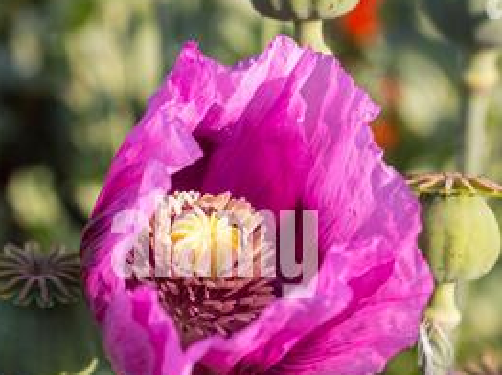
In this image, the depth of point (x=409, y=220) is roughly 39.0 centimeters.
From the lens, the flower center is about 42.2 centimeters away.
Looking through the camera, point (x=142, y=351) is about 38.0 centimeters away.
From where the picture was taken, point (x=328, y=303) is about 37.5 centimeters away.
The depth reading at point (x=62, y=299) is 43.4 centimeters.
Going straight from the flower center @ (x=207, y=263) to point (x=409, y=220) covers 5.5 centimeters.
